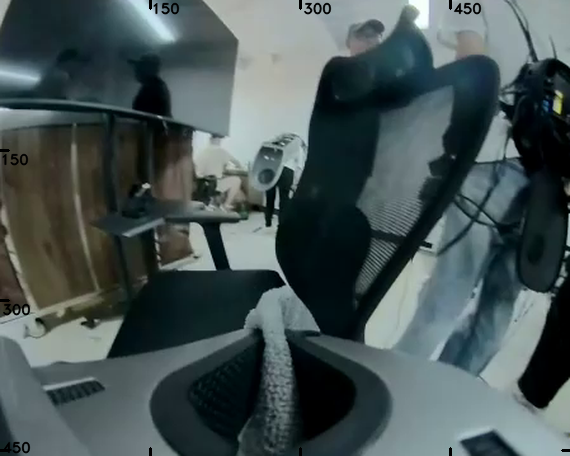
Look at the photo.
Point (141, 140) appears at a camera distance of 0.740 meters.
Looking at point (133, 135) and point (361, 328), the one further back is point (133, 135).
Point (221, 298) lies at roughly 0.504 meters from the camera.
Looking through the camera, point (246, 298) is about 0.520 meters away.
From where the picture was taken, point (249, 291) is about 0.549 meters away.
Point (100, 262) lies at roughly 0.718 meters from the camera.
